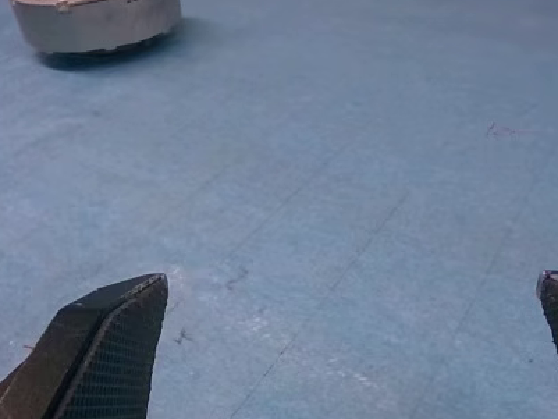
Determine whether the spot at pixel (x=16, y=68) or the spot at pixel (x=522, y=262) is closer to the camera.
the spot at pixel (x=522, y=262)
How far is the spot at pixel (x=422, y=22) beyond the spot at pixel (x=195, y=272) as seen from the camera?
0.163m
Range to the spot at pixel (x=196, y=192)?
0.220m
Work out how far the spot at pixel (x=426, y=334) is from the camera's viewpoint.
0.154m
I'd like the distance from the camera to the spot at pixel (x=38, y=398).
0.064m
